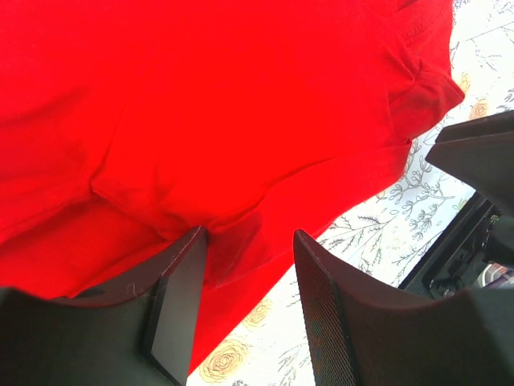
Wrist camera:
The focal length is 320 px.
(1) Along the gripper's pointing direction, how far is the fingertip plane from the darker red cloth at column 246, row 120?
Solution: Around 5.8 cm.
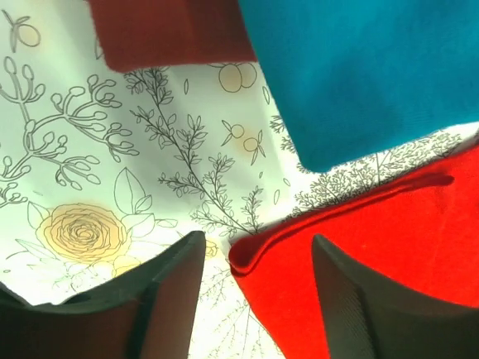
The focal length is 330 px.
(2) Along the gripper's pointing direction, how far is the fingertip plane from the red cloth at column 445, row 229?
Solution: Around 3.3 cm.
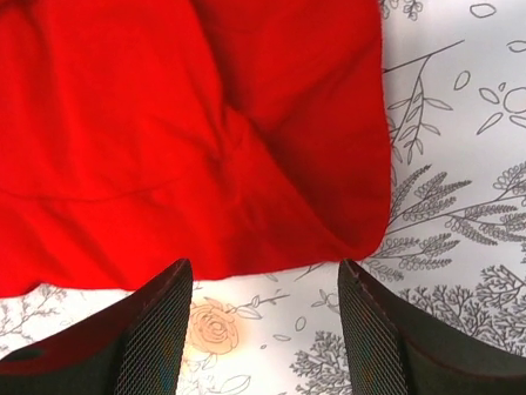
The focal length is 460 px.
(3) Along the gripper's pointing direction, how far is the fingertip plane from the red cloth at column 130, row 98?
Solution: Around 7.1 cm.
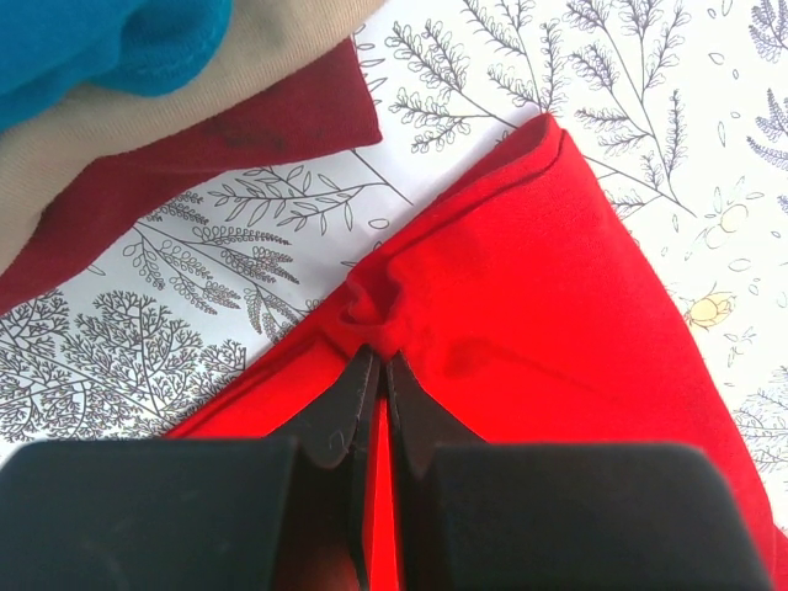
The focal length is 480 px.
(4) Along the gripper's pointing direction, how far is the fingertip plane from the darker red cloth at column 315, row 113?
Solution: Around 2.2 cm.
